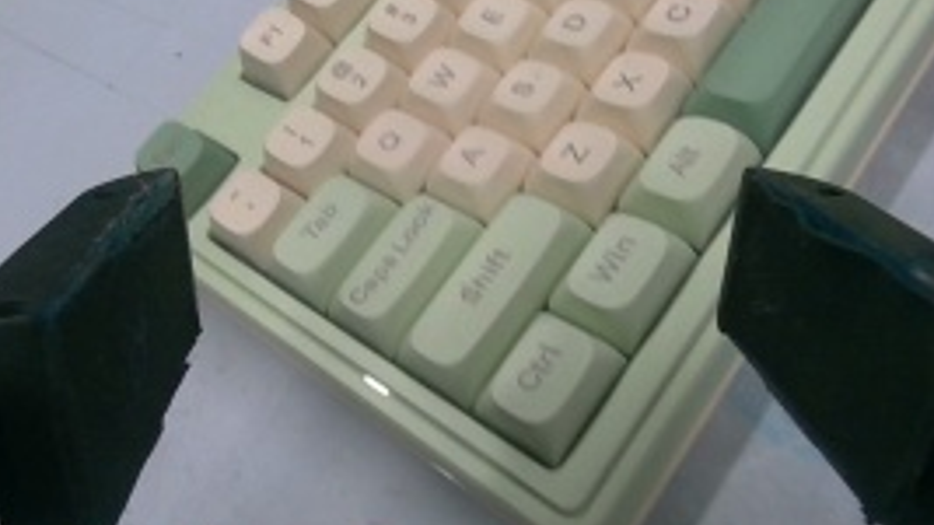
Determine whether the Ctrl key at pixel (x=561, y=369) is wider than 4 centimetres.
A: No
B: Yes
A: No
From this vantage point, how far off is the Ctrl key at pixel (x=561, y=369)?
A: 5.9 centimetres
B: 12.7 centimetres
B: 12.7 centimetres
